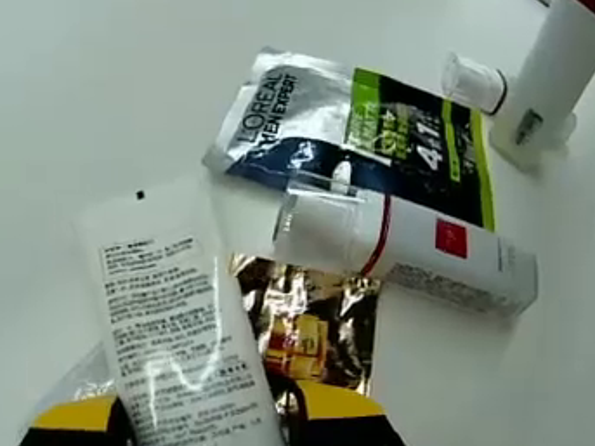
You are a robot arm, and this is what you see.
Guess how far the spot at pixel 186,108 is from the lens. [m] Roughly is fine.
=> 0.19 m
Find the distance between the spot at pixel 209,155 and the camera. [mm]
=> 175 mm
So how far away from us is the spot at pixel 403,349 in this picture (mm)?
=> 142 mm
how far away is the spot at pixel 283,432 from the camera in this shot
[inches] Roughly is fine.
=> 4 in
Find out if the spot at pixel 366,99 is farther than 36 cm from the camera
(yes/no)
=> no
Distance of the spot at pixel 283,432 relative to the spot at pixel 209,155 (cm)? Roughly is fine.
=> 13 cm
